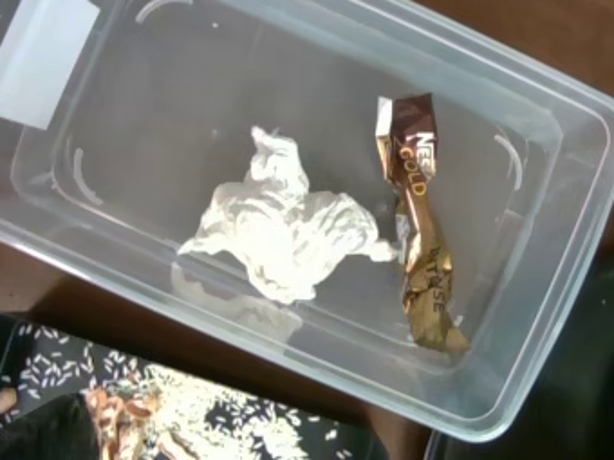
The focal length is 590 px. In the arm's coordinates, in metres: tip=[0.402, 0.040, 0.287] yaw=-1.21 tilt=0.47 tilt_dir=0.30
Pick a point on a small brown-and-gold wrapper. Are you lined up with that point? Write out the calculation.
Small brown-and-gold wrapper: pixel (421, 224)
Going straight down, the gripper lands at: (369, 274)
Gap right in the picture ≈ 0.032 m
Gap up in the picture ≈ 0.033 m
Picture right, in the arm's axes = (cos(yaw), sin(yaw)) = (cos(-1.21), sin(-1.21)) = (0.353, -0.936)
Picture up, in the arm's axes = (-sin(yaw), cos(yaw)) = (0.936, 0.353)
Move = gap right * picture right + gap up * picture up = 0.032 * (0.353, -0.936) + 0.033 * (0.936, 0.353) = (0.042, -0.018) m
Goal = tip + move = (0.402, 0.040) + (0.042, -0.018) = (0.444, 0.022) m
Length of the move = sqrt(0.042^2 + (-0.018)^2) = 0.046 m
Lined up (within 0.02 m)? 0.046 >= 0.02, so no
